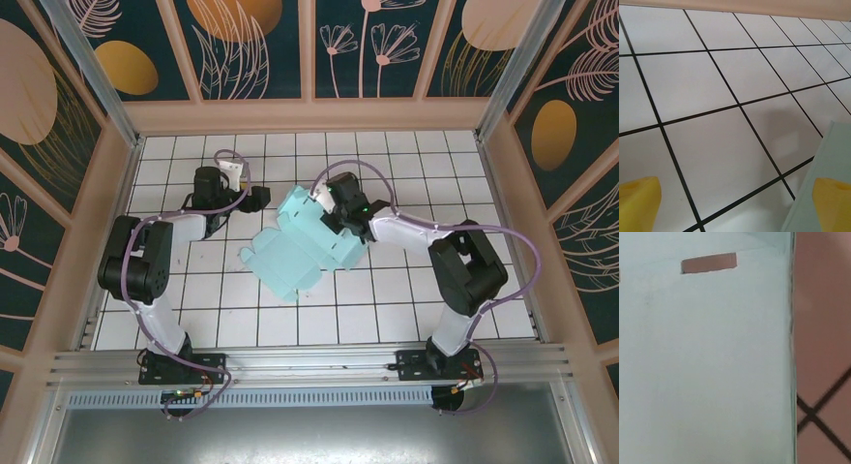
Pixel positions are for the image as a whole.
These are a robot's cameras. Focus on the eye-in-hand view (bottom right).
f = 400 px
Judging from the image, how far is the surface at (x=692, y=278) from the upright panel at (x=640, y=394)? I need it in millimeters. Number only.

54

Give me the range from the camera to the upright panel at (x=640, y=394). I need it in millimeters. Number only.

161

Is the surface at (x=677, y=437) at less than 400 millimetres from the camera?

Yes

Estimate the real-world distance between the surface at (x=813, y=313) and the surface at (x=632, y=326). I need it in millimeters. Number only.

87

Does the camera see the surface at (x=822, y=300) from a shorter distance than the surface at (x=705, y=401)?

No

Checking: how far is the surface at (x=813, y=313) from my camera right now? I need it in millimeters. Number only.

199

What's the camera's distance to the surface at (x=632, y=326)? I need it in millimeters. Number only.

170

